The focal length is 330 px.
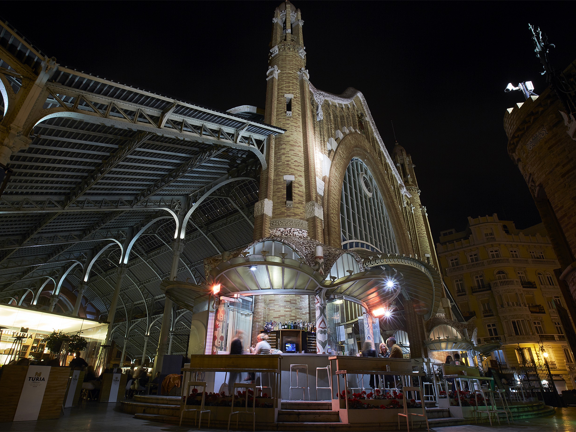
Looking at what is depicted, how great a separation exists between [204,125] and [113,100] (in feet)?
14.0

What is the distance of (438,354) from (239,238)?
1812cm

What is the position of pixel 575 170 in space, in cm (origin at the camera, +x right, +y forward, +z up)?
(774, 892, 123)

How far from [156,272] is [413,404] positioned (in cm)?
3282

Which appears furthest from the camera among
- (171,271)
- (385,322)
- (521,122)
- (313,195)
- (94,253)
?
(94,253)

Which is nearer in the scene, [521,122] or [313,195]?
[521,122]

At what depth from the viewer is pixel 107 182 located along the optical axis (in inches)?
771

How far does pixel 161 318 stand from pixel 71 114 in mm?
34653

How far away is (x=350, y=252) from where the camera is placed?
14094 mm

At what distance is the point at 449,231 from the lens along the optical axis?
48.3 m

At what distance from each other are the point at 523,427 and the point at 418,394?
5310 mm

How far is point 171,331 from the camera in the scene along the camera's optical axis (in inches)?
1390

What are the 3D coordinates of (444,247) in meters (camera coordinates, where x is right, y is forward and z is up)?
(20.59, 43.63, -4.09)

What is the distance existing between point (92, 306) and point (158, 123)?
41510mm

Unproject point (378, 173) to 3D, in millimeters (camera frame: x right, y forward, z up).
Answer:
(7843, 28827, 3662)

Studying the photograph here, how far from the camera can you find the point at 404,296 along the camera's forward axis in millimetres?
20754

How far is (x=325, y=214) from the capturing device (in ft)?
58.7

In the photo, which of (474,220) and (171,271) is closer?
(171,271)

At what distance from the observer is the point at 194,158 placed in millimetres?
19940

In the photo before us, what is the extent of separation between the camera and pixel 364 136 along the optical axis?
93.1ft

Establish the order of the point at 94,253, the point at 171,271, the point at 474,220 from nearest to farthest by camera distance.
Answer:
the point at 171,271
the point at 94,253
the point at 474,220

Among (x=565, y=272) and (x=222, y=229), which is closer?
(x=565, y=272)

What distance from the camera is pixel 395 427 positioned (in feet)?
23.7
